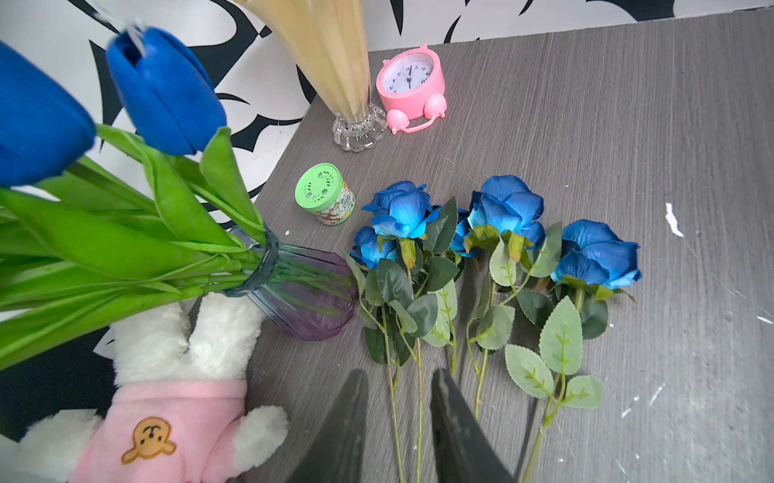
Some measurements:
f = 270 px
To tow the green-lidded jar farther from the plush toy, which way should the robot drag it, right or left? Right
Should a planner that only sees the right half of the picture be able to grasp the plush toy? No
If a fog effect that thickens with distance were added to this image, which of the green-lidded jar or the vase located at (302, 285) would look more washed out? The green-lidded jar
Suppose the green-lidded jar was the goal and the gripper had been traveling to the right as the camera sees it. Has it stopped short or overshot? Overshot
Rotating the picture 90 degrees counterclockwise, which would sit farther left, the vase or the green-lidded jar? The green-lidded jar
